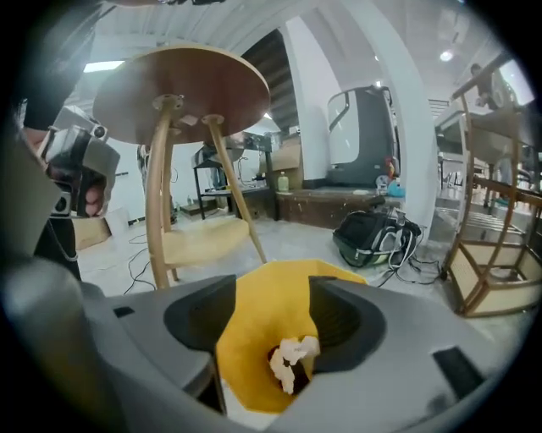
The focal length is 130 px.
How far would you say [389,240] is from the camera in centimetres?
40.3

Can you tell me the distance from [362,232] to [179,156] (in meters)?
3.50

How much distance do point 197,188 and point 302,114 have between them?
152.0 cm

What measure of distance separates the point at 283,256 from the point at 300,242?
193 millimetres

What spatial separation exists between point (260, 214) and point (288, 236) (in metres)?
0.64

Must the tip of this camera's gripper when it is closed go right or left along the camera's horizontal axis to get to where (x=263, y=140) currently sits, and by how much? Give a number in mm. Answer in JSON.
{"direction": "left", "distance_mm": 66}

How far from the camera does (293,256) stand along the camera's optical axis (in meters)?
0.71

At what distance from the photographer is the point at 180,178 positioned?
100.35 inches

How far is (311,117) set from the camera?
1.09 m

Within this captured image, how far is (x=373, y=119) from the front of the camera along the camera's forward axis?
80.2cm

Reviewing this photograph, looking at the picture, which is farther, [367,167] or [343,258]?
[367,167]

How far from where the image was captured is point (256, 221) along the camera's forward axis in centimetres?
140.1

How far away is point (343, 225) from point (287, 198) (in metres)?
0.65

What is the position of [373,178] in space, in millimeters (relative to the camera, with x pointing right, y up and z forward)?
(925, 327, 956)

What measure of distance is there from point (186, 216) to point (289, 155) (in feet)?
6.41

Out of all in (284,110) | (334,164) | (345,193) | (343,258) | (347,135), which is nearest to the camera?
(343,258)

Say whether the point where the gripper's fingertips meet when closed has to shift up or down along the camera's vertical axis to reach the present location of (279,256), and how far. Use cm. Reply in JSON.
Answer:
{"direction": "down", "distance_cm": 19.4}

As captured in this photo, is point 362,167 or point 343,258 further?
point 362,167

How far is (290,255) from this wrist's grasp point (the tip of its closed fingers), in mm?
655

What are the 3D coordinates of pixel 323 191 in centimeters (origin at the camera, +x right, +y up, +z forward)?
(45.2, 20.5, 107.2)

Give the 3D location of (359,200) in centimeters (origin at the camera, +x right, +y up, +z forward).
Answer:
(60.5, 10.2, 77.9)

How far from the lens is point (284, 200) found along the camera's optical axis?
4.039 ft

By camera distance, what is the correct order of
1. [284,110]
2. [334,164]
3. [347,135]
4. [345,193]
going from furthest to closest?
1. [284,110]
2. [334,164]
3. [347,135]
4. [345,193]

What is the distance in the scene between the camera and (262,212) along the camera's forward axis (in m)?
1.50

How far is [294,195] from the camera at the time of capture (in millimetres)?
1142

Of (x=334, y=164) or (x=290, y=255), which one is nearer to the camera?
(x=290, y=255)

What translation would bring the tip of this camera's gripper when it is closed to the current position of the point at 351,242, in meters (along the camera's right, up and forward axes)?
(0.370, -0.072, 0.412)
